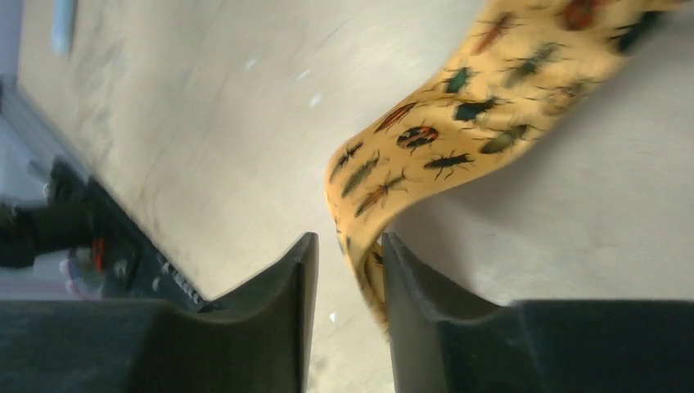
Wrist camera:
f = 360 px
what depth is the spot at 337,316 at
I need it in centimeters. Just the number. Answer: 27.5
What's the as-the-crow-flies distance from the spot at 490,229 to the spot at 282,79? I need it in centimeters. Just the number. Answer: 18.3
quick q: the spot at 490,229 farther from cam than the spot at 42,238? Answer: No.
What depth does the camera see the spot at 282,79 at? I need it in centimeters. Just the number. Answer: 26.9
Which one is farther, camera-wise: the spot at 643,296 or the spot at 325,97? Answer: spot at 325,97
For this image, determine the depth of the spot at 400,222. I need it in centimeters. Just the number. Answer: 23.8
